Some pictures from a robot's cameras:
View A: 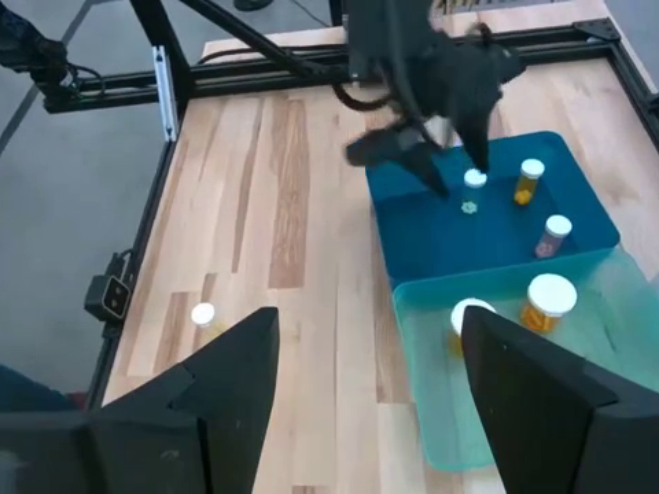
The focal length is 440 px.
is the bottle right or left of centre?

Right

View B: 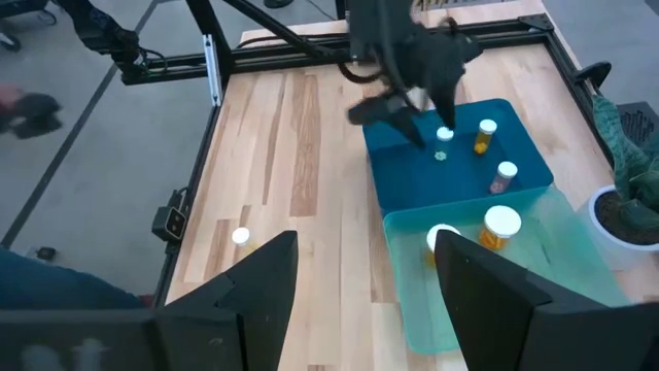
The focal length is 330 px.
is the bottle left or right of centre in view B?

Right

